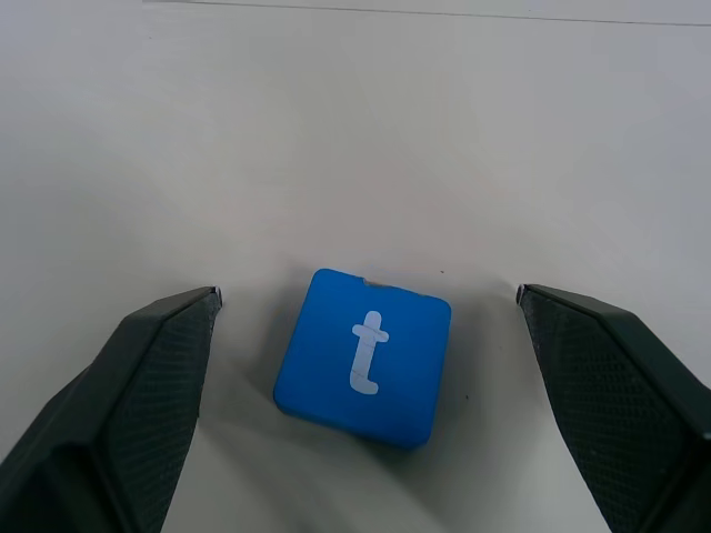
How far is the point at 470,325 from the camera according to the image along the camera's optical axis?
0.341ft

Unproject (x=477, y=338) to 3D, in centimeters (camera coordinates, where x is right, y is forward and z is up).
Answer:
(3.0, 10.3, -1.7)

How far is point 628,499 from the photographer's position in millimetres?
62

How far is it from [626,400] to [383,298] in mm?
46

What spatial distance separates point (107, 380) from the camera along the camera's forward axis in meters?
0.060

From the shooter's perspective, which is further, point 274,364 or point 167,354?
point 274,364

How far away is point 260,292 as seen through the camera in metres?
0.107

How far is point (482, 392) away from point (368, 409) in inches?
1.18

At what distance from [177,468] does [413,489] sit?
45mm

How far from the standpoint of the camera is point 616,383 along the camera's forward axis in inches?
2.60

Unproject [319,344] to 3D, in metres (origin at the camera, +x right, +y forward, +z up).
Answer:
(-0.006, 0.087, -0.016)

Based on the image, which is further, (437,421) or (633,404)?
(437,421)

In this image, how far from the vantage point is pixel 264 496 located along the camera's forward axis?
0.279ft

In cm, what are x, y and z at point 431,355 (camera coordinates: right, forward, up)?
(1.6, 8.7, -1.8)

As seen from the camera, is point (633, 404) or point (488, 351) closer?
point (633, 404)

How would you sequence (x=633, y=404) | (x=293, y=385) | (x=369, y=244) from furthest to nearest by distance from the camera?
1. (x=369, y=244)
2. (x=293, y=385)
3. (x=633, y=404)

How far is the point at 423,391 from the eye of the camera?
0.084 metres

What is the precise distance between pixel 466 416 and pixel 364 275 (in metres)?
0.040

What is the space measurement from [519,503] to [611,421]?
0.100 ft

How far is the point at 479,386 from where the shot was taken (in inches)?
3.84

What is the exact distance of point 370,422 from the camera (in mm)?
81

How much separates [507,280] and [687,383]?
52 millimetres

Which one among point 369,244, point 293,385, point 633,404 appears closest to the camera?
point 633,404
